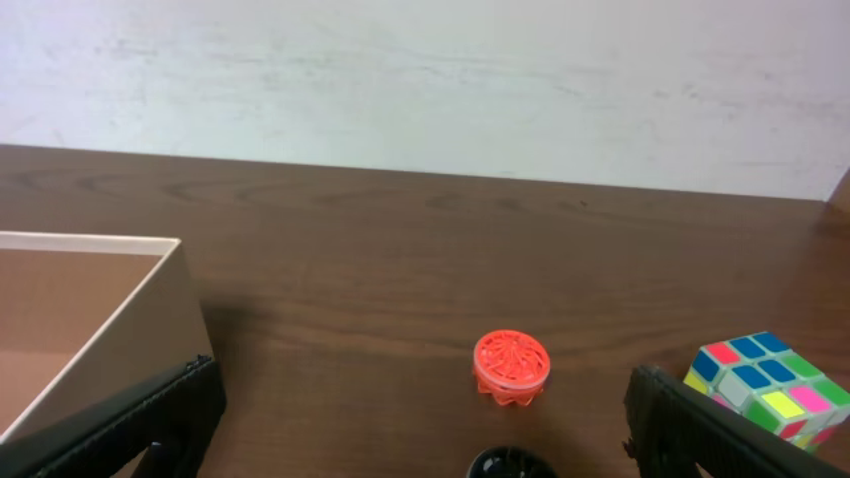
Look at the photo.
Input: How far to the side of the end effector does the pastel puzzle cube lie? I need it in millimeters.
Output: 192 millimeters right.
Input: How far do I shift left or right to line up with the orange toy? I need it in millimeters.
Output: 61 millimeters right.
Input: how far ahead of the gripper tips is the orange toy along its axis
I need it in millimeters.
Output: 163 millimeters.
Input: How far ahead of the fingertips is the pastel puzzle cube, measured along the gripper's pointing direction? I need it in millimeters.
Output: 121 millimeters.
